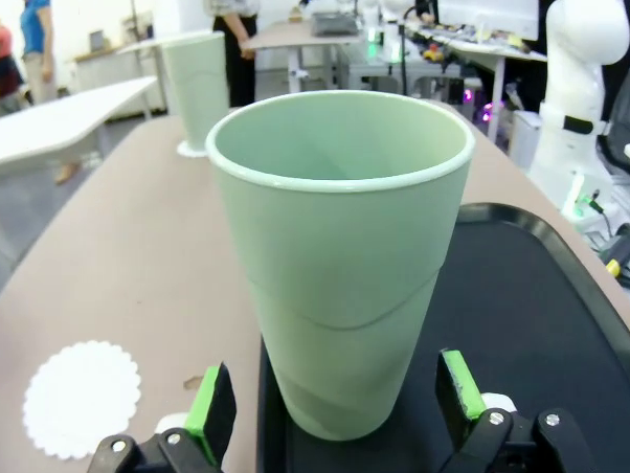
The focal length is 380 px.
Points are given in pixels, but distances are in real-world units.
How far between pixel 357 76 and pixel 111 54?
265.7 centimetres

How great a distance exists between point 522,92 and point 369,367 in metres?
2.425

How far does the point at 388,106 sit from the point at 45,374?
288 mm

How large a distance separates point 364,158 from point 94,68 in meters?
4.090

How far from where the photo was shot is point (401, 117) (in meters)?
0.147

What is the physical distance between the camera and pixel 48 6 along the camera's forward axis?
2.027 meters

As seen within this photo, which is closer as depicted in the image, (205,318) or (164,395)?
(164,395)

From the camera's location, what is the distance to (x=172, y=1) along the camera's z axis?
2889 mm

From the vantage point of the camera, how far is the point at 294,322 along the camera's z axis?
123mm

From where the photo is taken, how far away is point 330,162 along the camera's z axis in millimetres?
165

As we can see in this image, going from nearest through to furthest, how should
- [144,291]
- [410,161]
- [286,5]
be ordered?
[410,161]
[144,291]
[286,5]

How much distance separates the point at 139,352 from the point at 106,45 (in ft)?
14.761

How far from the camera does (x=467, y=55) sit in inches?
73.85

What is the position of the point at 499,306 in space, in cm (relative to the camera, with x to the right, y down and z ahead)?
(13.8, 5.2, 25.9)

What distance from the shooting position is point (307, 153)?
0.160 metres

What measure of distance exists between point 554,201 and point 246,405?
62.0 cm

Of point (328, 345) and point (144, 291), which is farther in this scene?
point (144, 291)

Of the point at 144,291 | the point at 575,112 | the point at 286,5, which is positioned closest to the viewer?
the point at 144,291

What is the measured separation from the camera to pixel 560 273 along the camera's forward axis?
27.9cm

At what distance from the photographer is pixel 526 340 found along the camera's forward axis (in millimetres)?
230

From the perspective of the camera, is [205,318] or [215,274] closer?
[205,318]

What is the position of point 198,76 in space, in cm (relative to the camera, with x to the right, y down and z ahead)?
(-15.2, -20.9, 45.5)

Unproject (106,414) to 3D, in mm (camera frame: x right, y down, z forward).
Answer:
(-133, 114, 199)
